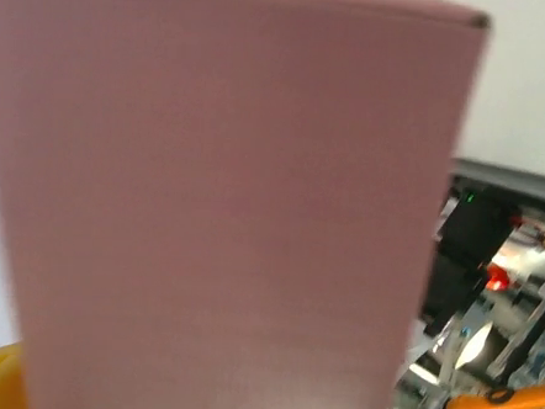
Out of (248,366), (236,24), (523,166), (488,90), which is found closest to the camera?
(236,24)

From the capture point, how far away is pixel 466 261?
475 millimetres

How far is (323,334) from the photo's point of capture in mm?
62

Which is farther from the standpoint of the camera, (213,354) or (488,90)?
(488,90)

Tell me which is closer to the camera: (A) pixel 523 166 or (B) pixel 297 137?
(B) pixel 297 137

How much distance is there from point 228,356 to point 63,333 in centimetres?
2.1

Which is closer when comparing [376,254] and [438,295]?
[376,254]

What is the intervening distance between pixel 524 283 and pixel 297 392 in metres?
0.56

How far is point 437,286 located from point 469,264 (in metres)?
0.04

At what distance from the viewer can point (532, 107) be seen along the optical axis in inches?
10.11

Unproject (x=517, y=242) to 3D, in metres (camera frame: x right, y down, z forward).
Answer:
(0.255, 0.040, 0.484)

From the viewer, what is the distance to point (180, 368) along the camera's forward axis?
2.61 inches

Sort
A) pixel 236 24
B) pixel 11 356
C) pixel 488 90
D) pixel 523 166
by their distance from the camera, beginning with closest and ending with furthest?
pixel 236 24, pixel 11 356, pixel 488 90, pixel 523 166

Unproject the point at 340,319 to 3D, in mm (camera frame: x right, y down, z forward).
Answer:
(9, 15, 61)

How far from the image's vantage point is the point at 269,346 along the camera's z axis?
2.51 inches

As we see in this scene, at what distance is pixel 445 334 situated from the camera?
0.48 metres

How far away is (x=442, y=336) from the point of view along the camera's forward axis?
18.97 inches

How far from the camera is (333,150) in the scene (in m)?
0.05

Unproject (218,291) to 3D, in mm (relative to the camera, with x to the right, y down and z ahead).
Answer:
(-6, 10, 60)

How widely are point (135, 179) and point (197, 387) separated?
0.104 feet

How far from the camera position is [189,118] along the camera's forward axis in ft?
0.16

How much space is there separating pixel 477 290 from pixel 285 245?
469 millimetres

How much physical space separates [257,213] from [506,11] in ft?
0.62
